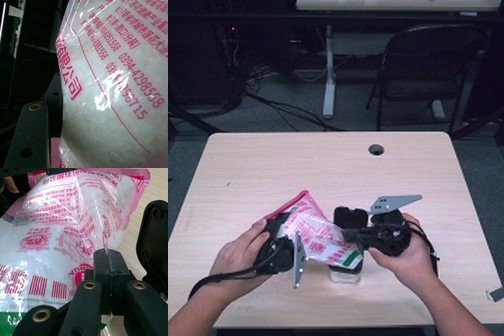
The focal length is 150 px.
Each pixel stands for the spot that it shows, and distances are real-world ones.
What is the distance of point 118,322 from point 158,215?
0.16m

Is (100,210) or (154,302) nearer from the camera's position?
(154,302)

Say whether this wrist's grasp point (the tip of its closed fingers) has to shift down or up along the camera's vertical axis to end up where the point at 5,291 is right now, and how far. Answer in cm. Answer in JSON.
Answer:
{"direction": "down", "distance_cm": 2.0}

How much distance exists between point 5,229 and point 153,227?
12.7cm

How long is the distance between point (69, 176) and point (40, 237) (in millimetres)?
70

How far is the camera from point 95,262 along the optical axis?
91 millimetres

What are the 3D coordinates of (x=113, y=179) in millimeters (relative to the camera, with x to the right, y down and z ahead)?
(31, -76, 158)

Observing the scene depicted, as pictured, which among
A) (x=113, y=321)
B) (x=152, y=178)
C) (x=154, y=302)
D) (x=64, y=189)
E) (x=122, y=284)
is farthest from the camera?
(x=152, y=178)

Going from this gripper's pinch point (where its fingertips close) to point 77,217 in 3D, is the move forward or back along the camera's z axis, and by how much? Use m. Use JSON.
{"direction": "forward", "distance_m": 0.037}

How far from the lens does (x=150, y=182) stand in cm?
38.5

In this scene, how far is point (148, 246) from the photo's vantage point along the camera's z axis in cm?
14.0

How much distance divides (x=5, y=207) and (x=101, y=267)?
0.454ft

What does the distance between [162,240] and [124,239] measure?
183 mm

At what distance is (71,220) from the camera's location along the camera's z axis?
148 mm

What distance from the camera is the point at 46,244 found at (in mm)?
128

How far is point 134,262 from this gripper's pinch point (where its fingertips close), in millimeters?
169

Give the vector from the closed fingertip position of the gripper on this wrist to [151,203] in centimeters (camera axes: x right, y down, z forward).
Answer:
(3.7, -4.4, 0.3)

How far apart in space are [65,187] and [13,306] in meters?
0.12

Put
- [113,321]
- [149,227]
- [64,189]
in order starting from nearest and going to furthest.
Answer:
1. [149,227]
2. [64,189]
3. [113,321]

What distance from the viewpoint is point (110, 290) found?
81 mm

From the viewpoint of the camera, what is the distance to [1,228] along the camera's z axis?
135mm

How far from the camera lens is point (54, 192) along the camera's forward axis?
0.15 meters

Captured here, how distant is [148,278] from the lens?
0.15 metres

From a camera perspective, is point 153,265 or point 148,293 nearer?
point 148,293

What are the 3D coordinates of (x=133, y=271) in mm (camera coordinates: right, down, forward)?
(84, 33, 255)

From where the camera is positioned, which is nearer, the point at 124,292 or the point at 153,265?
the point at 124,292

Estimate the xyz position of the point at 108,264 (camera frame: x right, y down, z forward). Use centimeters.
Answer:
(1.5, 0.7, 8.9)
